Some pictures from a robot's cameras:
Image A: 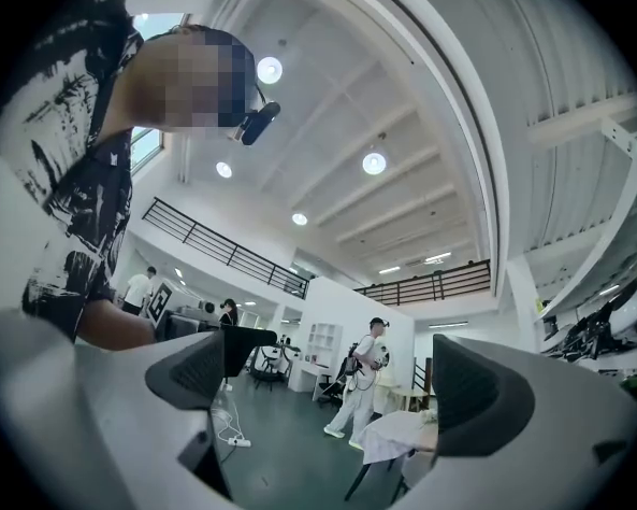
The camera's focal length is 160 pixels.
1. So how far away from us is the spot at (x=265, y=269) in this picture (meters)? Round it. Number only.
5.6
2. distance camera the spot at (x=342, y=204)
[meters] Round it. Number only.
6.0
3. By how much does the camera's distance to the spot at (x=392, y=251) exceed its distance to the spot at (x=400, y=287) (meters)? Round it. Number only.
2.5
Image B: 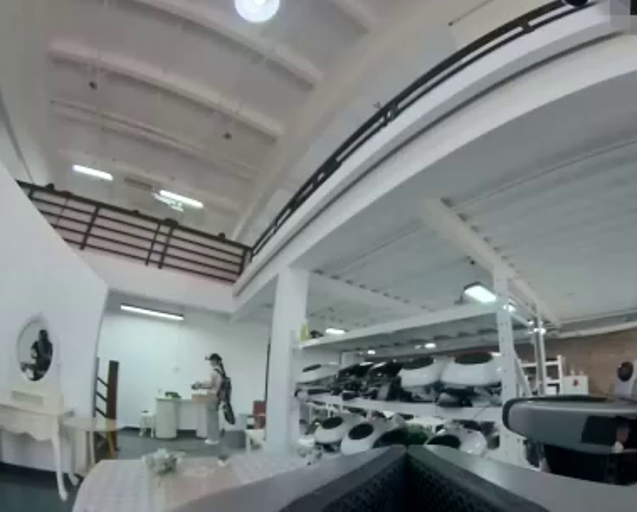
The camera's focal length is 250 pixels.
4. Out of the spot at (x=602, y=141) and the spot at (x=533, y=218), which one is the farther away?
spot at (x=533, y=218)
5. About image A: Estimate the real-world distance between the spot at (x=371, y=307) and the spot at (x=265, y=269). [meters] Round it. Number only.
3.7
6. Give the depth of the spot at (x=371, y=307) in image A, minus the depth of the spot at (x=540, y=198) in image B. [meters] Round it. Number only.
2.2
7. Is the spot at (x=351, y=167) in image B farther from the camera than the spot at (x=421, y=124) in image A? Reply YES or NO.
NO
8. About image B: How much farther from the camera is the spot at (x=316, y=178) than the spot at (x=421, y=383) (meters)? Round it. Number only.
2.4
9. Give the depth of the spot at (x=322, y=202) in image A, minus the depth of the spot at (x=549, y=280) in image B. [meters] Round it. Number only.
3.8
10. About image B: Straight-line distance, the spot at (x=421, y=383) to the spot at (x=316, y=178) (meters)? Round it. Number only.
2.9
